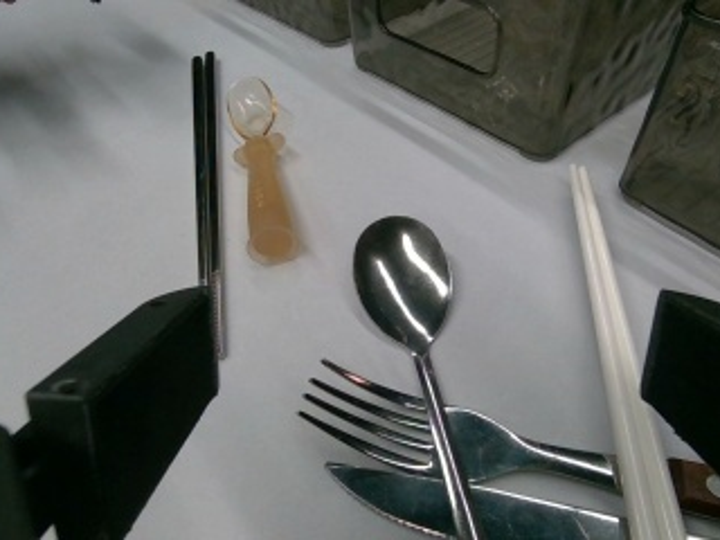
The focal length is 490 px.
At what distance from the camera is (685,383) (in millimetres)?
79

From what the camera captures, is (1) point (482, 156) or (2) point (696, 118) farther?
(1) point (482, 156)

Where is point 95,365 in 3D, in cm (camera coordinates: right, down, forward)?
(-3.5, 1.3, 6.6)

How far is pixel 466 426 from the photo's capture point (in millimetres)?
151

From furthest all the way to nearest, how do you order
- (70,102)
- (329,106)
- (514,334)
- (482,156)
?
(70,102) → (329,106) → (482,156) → (514,334)

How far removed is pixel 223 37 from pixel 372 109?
15.6cm

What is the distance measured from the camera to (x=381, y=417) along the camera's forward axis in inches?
6.18

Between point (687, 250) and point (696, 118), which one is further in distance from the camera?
point (687, 250)

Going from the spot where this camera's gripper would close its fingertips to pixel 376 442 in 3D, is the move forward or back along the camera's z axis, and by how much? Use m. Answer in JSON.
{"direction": "forward", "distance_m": 0.041}

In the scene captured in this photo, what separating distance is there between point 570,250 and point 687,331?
0.120 m

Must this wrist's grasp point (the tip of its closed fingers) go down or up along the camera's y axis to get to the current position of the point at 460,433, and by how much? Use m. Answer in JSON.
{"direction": "down", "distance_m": 0.044}

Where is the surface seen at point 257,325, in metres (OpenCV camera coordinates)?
(-0.038, 0.021, 0.186)

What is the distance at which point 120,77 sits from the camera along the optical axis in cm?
33.3

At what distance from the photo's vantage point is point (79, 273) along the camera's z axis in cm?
21.6

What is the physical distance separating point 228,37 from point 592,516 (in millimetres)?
364

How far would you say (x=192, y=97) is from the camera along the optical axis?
0.984ft

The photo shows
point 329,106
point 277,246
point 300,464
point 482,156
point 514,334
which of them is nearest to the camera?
point 300,464

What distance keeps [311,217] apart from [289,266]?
0.030m

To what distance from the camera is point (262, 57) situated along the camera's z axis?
33.1 cm

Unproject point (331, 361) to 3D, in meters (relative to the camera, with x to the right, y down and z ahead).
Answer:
(-0.010, 0.032, 0.172)

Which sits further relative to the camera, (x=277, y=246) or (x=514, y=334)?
(x=277, y=246)

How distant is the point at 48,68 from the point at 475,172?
0.315 metres

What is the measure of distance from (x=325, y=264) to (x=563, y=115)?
4.91 inches

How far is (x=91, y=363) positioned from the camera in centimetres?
6.7

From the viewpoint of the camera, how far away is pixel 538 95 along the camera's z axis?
208mm

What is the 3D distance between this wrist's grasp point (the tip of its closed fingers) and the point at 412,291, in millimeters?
65

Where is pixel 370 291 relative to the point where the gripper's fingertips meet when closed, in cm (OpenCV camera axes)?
(-1.0, 0.1, 6.5)
